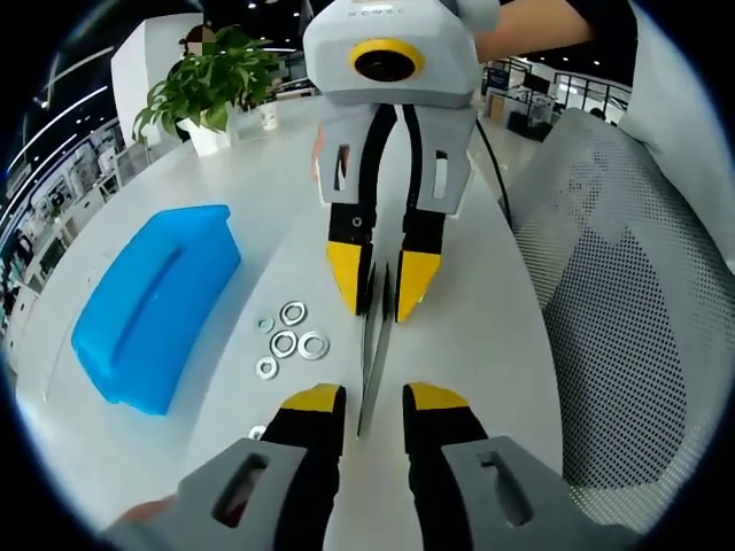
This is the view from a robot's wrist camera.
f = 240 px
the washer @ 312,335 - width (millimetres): 18
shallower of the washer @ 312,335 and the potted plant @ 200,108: washer
